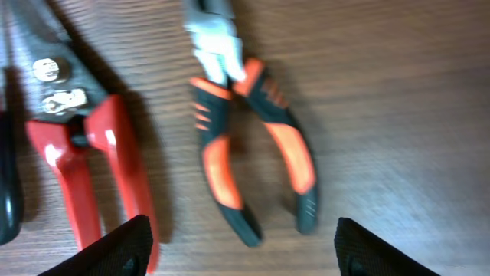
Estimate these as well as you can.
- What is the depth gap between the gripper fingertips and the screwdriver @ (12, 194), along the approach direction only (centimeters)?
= 4.0
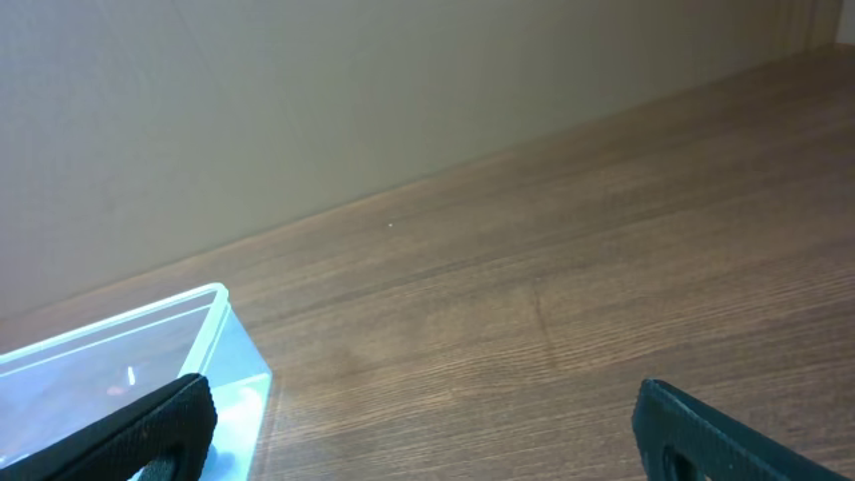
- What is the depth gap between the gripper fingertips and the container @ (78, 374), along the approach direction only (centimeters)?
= 21.2
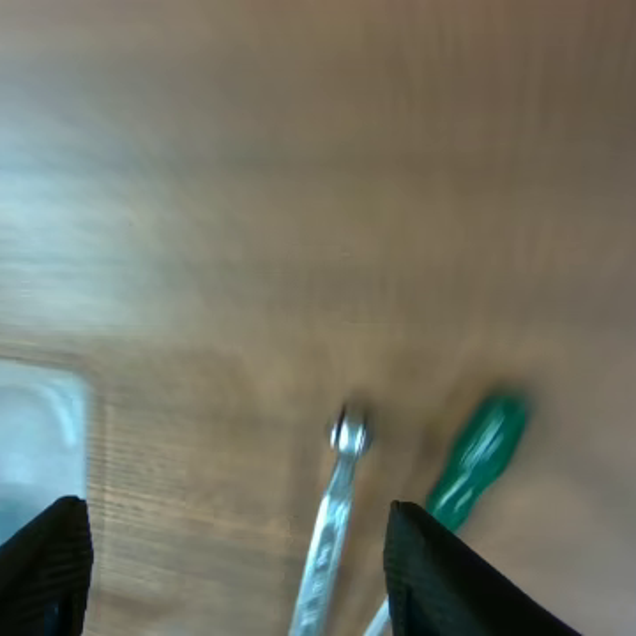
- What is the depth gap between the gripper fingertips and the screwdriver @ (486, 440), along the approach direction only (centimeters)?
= 9.2
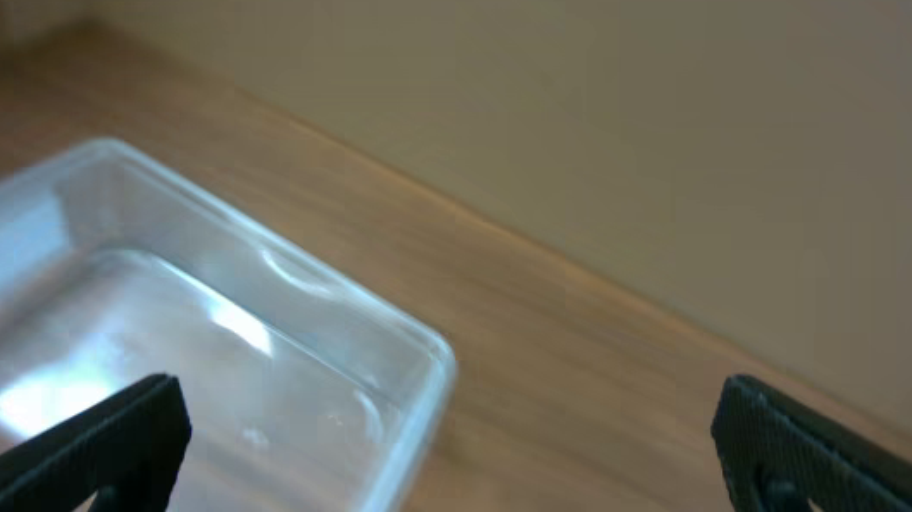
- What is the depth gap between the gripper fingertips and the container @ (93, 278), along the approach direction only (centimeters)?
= 29.6
